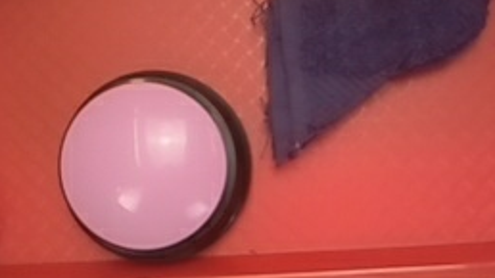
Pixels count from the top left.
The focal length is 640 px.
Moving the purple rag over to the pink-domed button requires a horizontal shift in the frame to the left.
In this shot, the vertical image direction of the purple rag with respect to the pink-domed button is up.
